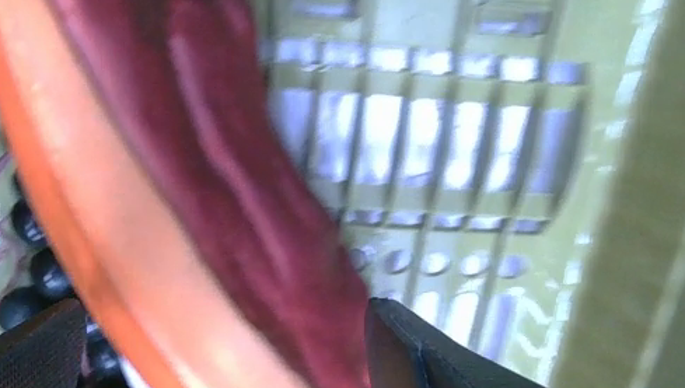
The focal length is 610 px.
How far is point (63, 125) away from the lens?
0.14m

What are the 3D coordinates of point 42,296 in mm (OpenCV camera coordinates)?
(-102, 35, 193)

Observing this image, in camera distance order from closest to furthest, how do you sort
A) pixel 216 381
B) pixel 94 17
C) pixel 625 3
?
pixel 94 17, pixel 216 381, pixel 625 3

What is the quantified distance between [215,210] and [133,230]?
22mm

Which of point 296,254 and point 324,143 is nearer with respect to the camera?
point 296,254

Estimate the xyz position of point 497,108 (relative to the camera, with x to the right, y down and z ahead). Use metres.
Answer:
(0.055, -0.030, 0.232)

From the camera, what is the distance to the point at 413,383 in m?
0.11

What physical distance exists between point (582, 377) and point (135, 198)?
0.20m

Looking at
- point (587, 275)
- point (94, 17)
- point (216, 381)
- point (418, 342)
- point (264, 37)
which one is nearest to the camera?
point (418, 342)

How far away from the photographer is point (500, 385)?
9.1cm

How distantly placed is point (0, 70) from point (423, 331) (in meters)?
0.11

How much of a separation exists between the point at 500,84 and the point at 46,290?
17.3 centimetres

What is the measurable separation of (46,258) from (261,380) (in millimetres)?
83

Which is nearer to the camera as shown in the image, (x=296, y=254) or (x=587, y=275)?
(x=296, y=254)

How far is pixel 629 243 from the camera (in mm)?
240

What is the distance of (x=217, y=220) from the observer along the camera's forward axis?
0.520 feet

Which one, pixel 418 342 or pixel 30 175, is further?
pixel 30 175

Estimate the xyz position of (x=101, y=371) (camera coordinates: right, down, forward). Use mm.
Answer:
(-89, 66, 210)

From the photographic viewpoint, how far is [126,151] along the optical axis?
0.470ft

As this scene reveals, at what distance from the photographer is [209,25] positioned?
161mm

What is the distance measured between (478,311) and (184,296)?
0.475 ft

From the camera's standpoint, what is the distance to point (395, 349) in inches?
4.76

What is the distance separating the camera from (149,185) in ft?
0.48
